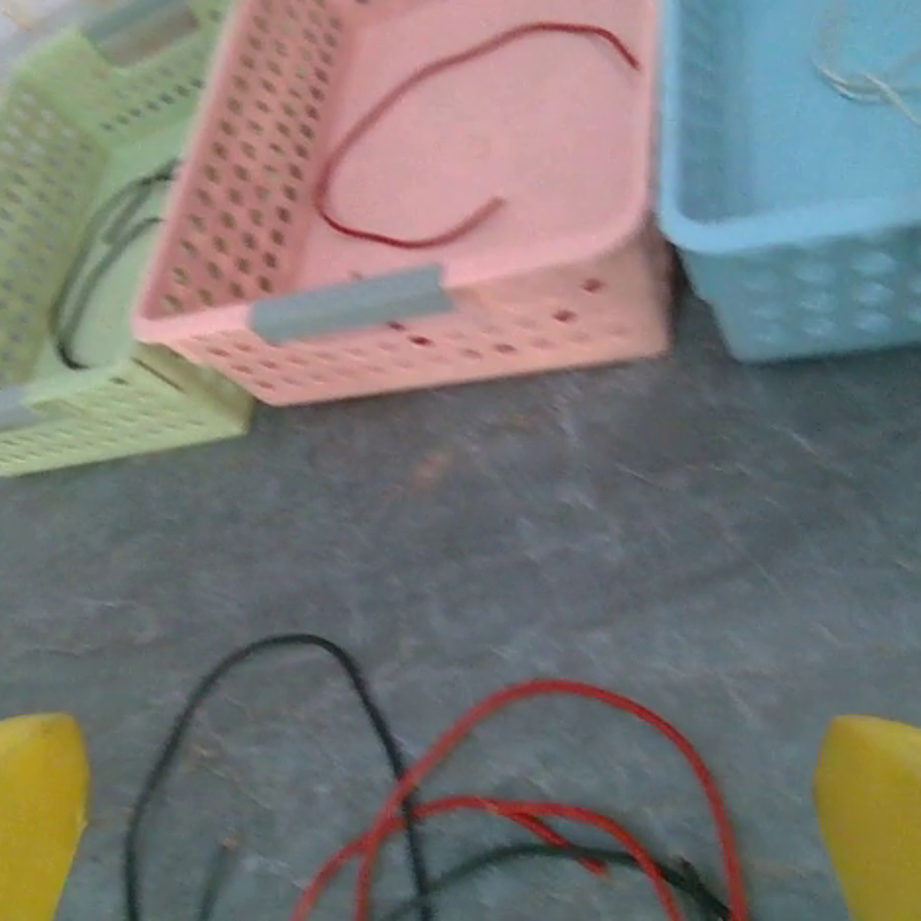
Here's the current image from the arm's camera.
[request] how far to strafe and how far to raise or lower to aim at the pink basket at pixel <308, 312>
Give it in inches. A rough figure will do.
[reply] Shift 2 inches left and 0 inches up.
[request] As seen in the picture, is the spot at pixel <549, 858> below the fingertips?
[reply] Yes.
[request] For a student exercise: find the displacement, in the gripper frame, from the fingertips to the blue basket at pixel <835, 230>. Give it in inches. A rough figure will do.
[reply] Should be 4 inches right, 2 inches up and 5 inches forward.
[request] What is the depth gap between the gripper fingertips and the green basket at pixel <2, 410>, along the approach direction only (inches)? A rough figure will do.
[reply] Roughly 10 inches ahead of the tips.
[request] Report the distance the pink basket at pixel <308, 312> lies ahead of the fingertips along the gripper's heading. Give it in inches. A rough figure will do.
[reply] Estimated 8 inches.
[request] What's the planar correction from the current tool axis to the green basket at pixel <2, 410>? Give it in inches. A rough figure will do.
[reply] Aligning the claw with the green basket at pixel <2, 410> in the gripper frame takes 8 inches left and 2 inches down.
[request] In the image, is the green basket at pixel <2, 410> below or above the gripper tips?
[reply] The green basket at pixel <2, 410> appears above the gripper tips in the image.
